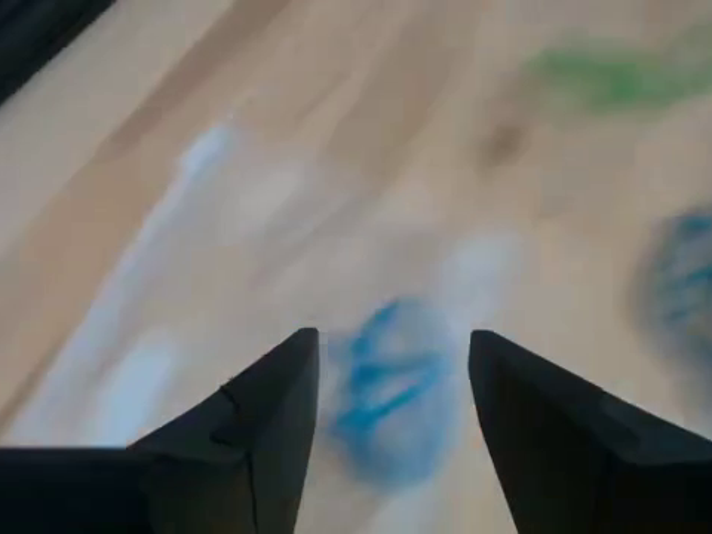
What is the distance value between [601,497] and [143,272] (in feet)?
0.637

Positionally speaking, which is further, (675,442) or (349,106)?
(349,106)

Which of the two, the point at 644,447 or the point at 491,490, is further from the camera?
the point at 491,490

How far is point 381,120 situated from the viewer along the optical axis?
0.844ft

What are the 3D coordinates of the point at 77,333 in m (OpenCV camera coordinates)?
(-0.113, 0.027, 0.194)

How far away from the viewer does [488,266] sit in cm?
23.1

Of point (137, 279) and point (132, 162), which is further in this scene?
point (132, 162)

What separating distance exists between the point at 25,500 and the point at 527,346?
210mm

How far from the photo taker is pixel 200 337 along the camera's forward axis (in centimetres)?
20.0

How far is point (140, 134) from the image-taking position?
0.770ft

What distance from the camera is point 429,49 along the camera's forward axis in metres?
0.283

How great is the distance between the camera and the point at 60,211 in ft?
0.701

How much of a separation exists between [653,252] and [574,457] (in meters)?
0.222

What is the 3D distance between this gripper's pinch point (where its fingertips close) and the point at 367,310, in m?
0.105

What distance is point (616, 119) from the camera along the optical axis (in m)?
0.281

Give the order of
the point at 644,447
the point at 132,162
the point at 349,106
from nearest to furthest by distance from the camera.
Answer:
the point at 644,447 → the point at 132,162 → the point at 349,106

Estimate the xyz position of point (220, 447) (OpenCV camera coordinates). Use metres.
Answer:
(-0.016, 0.021, 0.057)

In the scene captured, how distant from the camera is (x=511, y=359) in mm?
88

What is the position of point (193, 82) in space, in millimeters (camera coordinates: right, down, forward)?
(-85, -97, 251)

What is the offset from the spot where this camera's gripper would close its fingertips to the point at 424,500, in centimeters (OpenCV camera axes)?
(1.7, 7.1, 7.7)

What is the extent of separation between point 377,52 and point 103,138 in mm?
155

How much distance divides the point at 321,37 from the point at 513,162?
130mm

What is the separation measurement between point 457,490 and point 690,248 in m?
0.179

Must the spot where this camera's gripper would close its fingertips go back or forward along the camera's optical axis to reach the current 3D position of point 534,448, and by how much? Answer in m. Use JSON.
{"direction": "back", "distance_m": 0.033}

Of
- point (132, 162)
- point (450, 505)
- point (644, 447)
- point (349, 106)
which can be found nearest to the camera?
point (644, 447)

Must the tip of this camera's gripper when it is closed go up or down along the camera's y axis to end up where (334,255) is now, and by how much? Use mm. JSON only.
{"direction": "up", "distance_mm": 25}

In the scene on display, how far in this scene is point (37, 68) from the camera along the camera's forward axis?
0.238 meters
